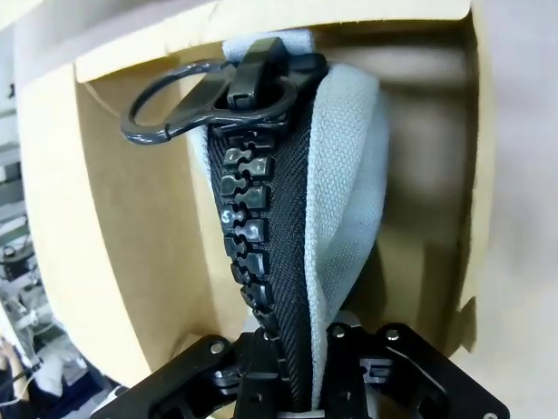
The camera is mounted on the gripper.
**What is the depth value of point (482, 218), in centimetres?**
9.4 cm

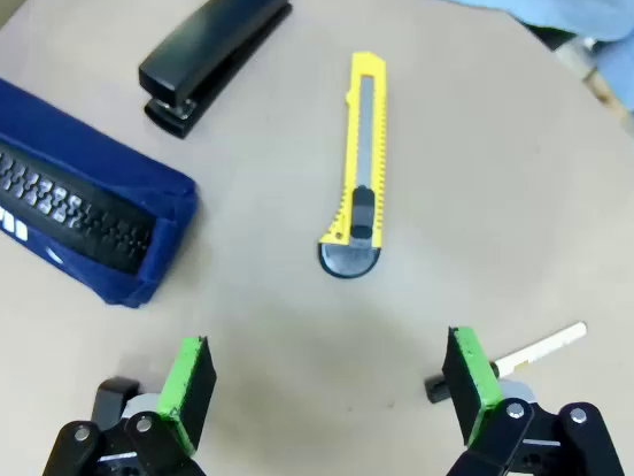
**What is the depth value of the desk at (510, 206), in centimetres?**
27.0 cm

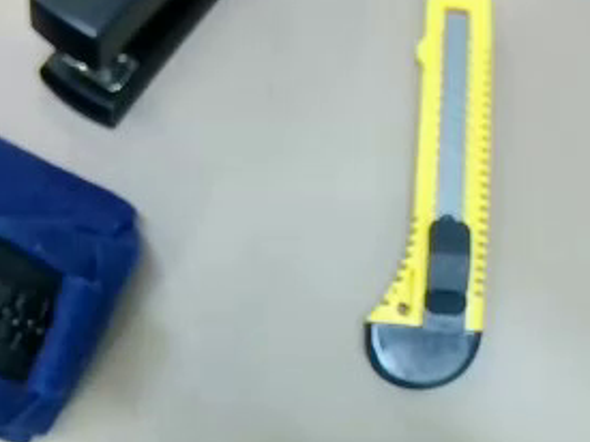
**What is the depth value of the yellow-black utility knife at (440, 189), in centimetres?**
24.9 cm

